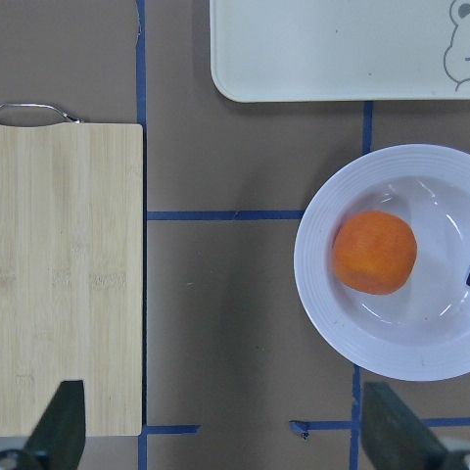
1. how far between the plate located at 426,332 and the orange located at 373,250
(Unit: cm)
13.1
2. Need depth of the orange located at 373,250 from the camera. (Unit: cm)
43.8
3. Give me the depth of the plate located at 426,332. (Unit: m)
0.490
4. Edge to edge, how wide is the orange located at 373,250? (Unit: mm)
78
